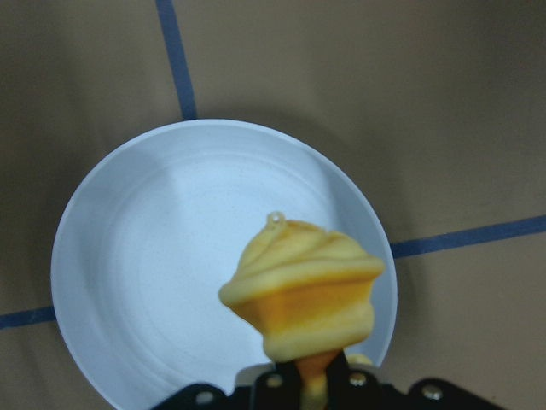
Quick one: depth of the spot at [49, 295]? Give it in millimetres. -> 267 mm
How far is the spot at [363, 77] from me, looking through this camera? Give it in millimetres. -> 227 mm
Camera distance of the spot at [339, 31]? Give it in millimetres. -> 224 mm
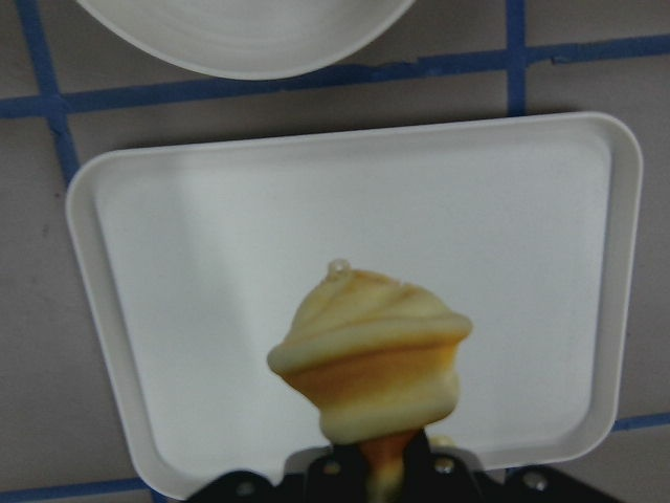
Quick one: depth of the spot at [570, 249]? Give it in millimetres. -> 287 mm
How far is the spot at [112, 471] from me, looking through this camera? Give it in millimetres. -> 321 mm
Camera distance of the spot at [180, 128]? Give it in millimetres. -> 255 mm
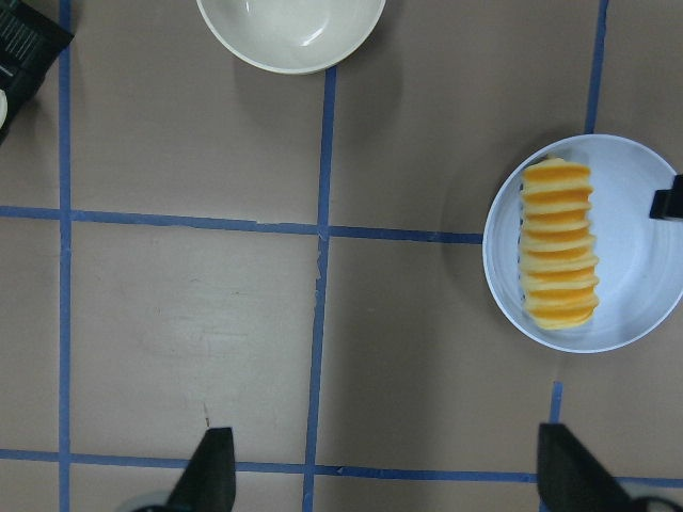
Quick one: depth of the spot at [664, 366]? Give it in millimetres. -> 496 mm
How far is the spot at [667, 445] from me, looking through this camera? Give it in millimetres. -> 504 mm
Camera distance of the spot at [235, 132]? Give it in millimetres. -> 456 mm
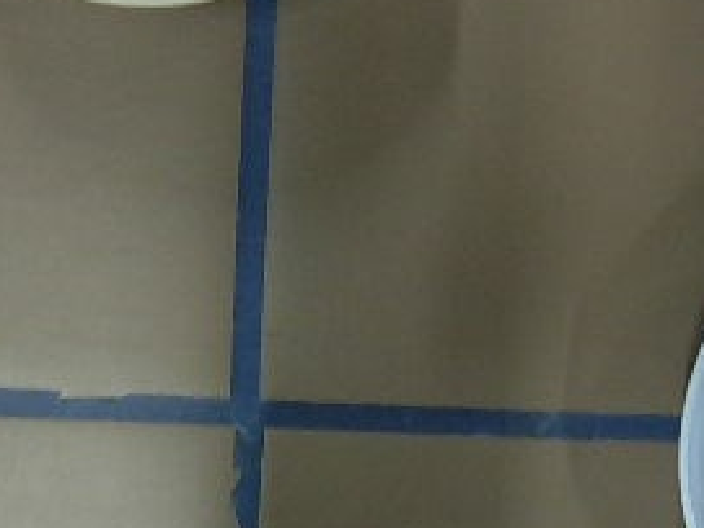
Quick one: depth of the spot at [60, 166]? Give it in millimetres. -> 408 mm
How far is the spot at [410, 190] from me, looking through this camera? Give it in millimetres. -> 414 mm
Camera distance of the spot at [394, 304]? Give it in millimetres. -> 415 mm
